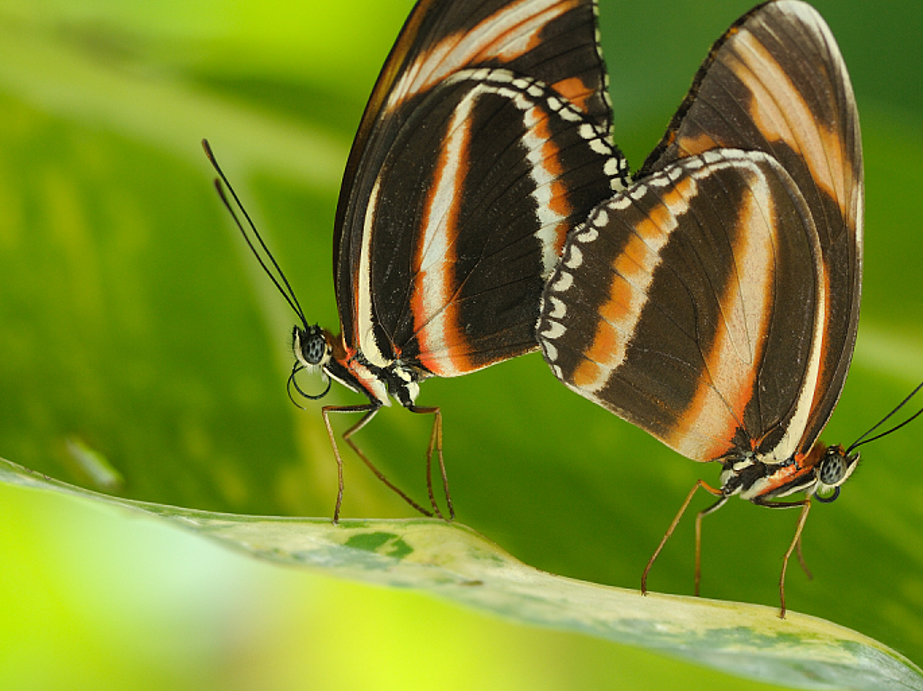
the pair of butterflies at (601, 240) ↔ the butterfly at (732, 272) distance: 0.4 inches
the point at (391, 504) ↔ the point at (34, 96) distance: 1.8 inches
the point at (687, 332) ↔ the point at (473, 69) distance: 0.9 inches
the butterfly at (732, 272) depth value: 3.4 inches
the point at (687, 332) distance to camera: 3.5 inches
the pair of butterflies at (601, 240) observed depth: 3.4 inches
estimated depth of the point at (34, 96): 4.1 inches
